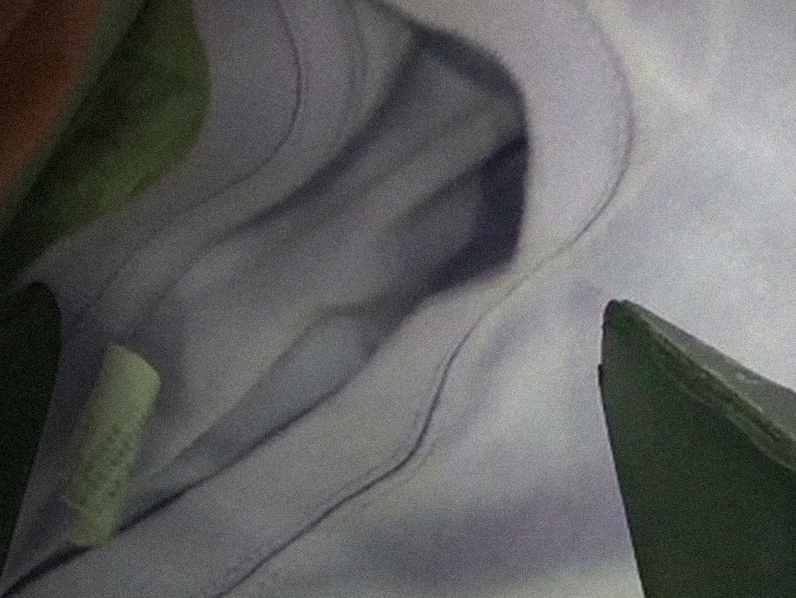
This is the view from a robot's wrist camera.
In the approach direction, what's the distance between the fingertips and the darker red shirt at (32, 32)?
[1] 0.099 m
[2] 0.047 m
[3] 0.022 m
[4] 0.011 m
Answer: 4
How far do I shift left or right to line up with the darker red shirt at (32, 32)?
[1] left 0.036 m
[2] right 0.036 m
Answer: 1
